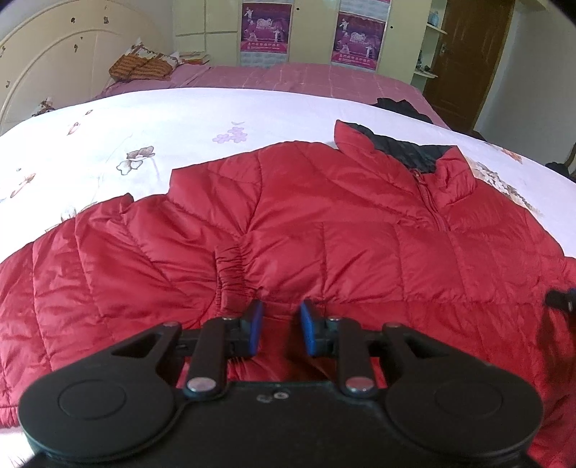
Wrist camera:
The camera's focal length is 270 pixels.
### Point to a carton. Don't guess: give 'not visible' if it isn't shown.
not visible

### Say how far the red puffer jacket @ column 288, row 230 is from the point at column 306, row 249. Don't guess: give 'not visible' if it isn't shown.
~1.8 centimeters

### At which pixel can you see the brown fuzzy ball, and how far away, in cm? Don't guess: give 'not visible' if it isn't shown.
not visible

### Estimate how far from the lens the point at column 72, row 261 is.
~14.5 centimeters

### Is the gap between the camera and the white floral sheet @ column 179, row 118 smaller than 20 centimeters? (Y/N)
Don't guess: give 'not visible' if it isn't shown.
N

